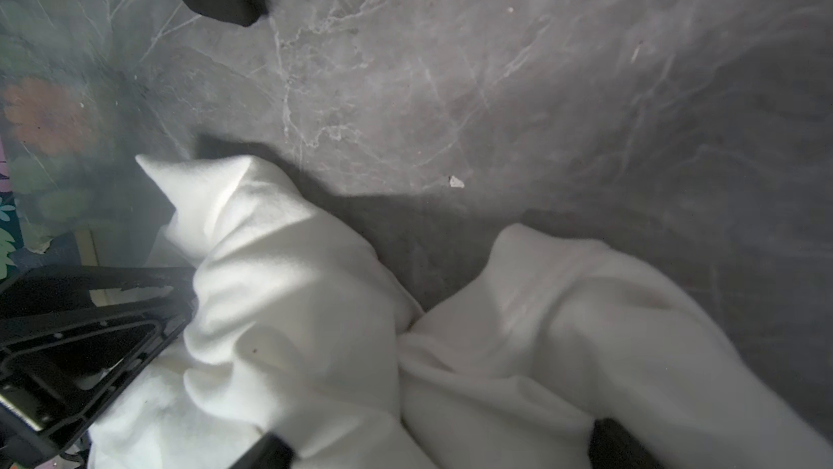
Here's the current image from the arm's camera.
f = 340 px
The remaining forward travel before the fingers are even with the white cloth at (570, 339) is 0.7 cm.
The sideways correction needed to align the end effector with the white cloth is 3.5 cm to the right.
